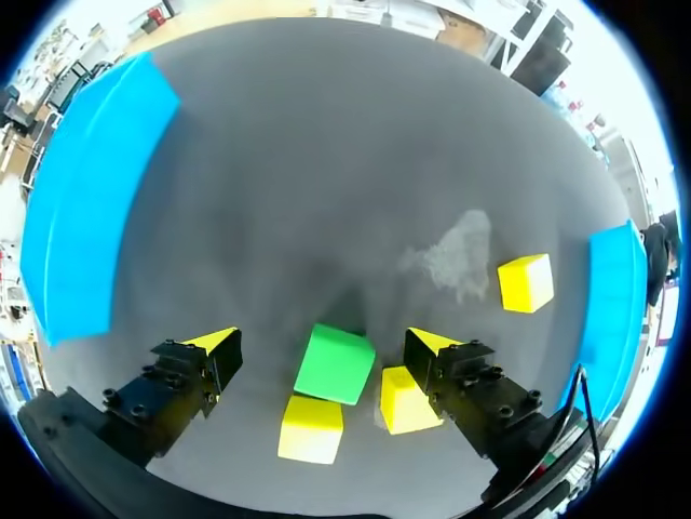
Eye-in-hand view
Subtracting the depth of the small green cube at pixel <335, 364> from that of the spot at pixel <273, 112> gives 47 mm.
Along the camera's viewing axis, the spot at pixel <352, 165> is 126 mm out.
The camera is separated from the spot at pixel <272, 135> by 129 mm.
The range from the camera to the spot at pixel <451, 178> is 124 mm.
Measured from the camera, the closer of the spot at pixel <145, 322> and the spot at pixel <310, 81> is the spot at pixel <145, 322>.
Between the small green cube at pixel <335, 364> and the spot at pixel <352, 165>, the distance is 105 mm.
The estimated depth of the spot at pixel <208, 171> from the camera is 127 mm.
